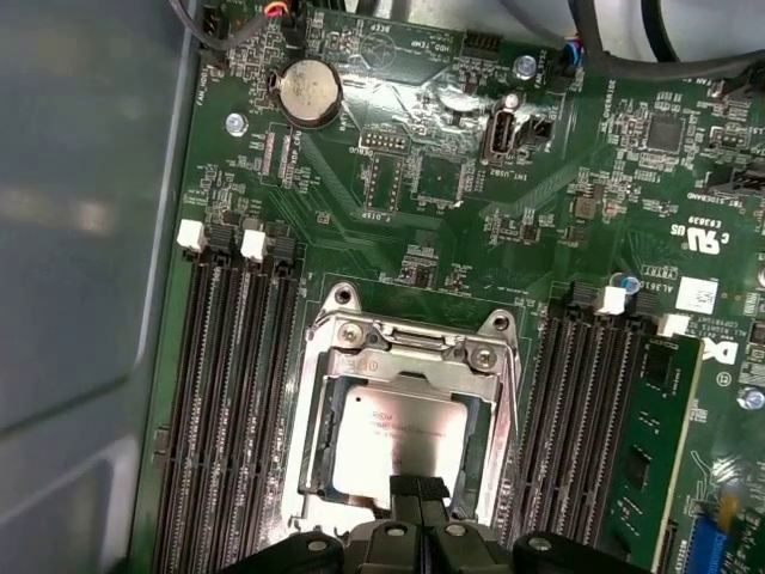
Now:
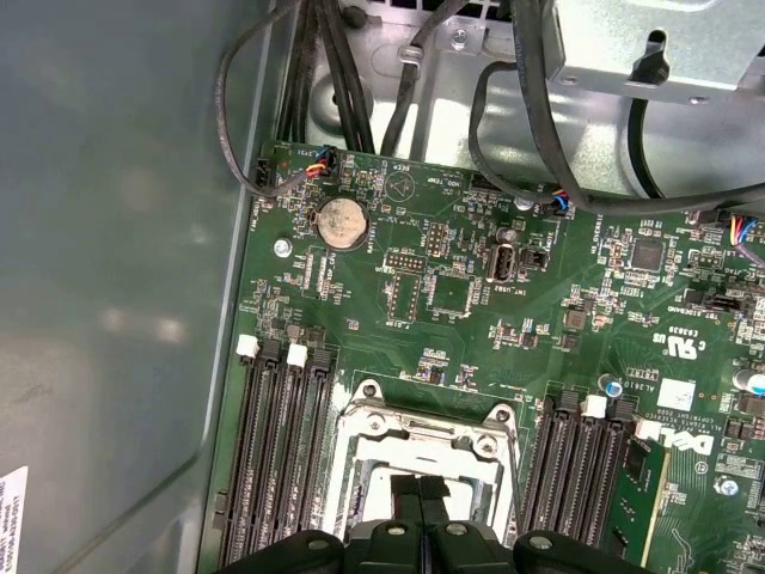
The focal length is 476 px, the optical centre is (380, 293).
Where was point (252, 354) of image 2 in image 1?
[198, 245]
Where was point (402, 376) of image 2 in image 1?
[382, 278]
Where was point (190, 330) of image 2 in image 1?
[115, 204]
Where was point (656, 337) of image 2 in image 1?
[675, 229]
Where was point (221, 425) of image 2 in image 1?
[162, 344]
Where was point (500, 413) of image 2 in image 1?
[498, 320]
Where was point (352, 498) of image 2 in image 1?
[322, 428]
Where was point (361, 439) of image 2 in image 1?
[333, 353]
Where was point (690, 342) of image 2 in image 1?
[712, 234]
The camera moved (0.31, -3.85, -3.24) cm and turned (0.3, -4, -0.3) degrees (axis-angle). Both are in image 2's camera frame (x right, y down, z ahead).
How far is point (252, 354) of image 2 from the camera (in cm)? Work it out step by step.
In image 1: (198, 245)
Lens distortion: small
With the camera's turn undone = (198, 245) rotated by (-0.3, 4, 0.3) degrees = (235, 248)
Parallax in y = 248 − 354 = -106 px
Pixels from centre = 248 − 293 = -45 px
Depth = (focal length × move down − pixels from centre × move ahead) / parallax = (476 × (-3.85) − (-45) × (-3.24)) / (-106) = (-1832.6 − 145.8) / (-106) = -1978.4 / (-106) = 18.7 cm
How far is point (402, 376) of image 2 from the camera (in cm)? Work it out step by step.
In image 1: (382, 278)
Lens distortion: small
With the camera's turn undone = (382, 278) rotated by (-0.3, 4, 0.3) degrees = (415, 281)
Parallax in y = 281 − 376 = -95 px
Pixels from centre = 281 − 293 = -12 px
Depth = (focal length × move down − pixels from centre × move ahead) / parallax = (476 × (-3.85) − (-12) × (-3.24)) / (-95) = (-1832.6 − 38.88) / (-95) = -1871.48 / (-95) = 19.7 cm
